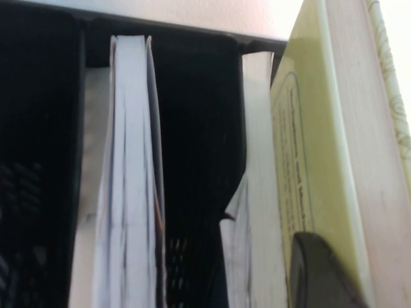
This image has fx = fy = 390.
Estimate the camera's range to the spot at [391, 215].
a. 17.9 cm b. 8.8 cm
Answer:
b
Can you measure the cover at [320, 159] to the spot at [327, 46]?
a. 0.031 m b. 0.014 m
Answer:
a
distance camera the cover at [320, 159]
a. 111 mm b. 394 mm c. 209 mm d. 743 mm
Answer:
a
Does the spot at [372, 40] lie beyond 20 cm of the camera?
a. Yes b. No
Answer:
b
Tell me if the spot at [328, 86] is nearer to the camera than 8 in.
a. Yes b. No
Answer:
a
